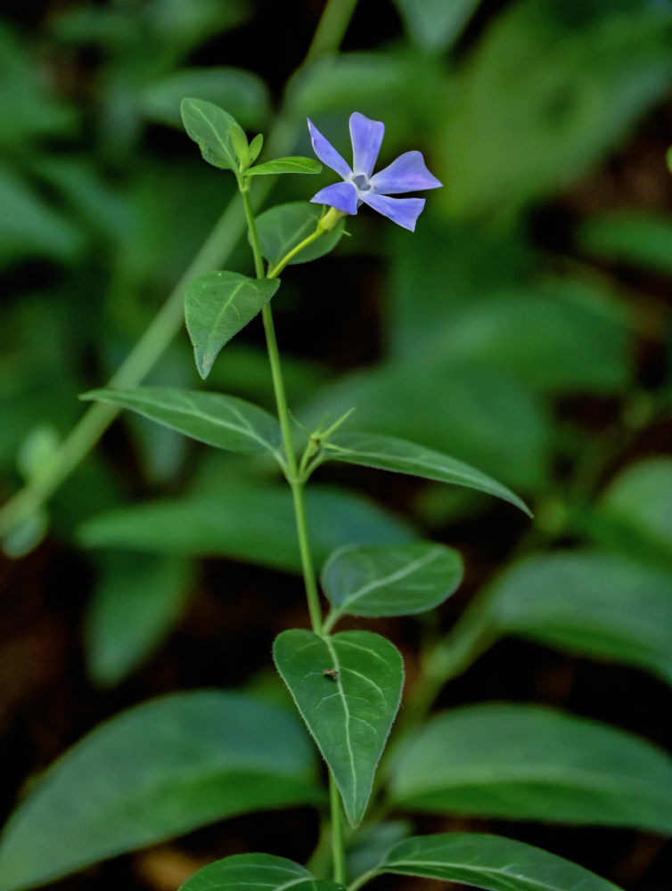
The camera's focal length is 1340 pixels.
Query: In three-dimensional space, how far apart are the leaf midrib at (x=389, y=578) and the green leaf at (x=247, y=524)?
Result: around 13.4 centimeters
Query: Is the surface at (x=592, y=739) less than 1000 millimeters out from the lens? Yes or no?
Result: yes
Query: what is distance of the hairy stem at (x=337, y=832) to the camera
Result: around 33.3 centimeters
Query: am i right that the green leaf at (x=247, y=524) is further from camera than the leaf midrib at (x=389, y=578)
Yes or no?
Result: yes
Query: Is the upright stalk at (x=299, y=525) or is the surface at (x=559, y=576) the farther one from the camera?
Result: the surface at (x=559, y=576)
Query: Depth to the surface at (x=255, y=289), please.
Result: around 30.4 centimeters
